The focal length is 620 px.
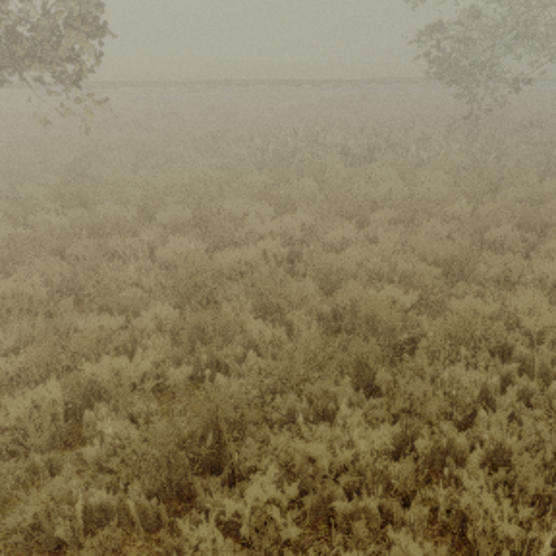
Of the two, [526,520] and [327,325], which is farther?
[327,325]

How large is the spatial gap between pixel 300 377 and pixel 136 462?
1777 mm

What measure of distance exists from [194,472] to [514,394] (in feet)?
9.70

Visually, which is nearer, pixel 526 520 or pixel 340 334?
pixel 526 520

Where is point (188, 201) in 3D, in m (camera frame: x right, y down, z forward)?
(-1.68, -1.43, 12.22)

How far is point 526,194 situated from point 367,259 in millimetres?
4874

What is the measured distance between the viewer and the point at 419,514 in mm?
4333

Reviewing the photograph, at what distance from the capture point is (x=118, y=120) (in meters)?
22.6

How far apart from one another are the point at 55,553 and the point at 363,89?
30797 mm

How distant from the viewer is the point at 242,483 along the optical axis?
459cm

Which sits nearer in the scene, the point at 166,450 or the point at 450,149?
the point at 166,450

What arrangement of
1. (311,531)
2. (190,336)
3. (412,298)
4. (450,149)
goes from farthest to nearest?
1. (450,149)
2. (412,298)
3. (190,336)
4. (311,531)

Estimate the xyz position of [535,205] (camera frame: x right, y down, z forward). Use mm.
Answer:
(4993, -1377, 11627)

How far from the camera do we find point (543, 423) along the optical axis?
4.81m

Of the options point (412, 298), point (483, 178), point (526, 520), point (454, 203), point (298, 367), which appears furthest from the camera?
point (483, 178)

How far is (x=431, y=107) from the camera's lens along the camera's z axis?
25866 millimetres

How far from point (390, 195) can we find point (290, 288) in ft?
19.3

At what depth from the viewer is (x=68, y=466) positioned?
4.87 m

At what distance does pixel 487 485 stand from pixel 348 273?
4.38 meters

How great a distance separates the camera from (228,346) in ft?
21.4

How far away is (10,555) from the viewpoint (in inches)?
174

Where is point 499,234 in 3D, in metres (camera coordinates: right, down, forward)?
(3.50, -0.67, 9.53)

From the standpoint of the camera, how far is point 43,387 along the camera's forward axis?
18.9 feet
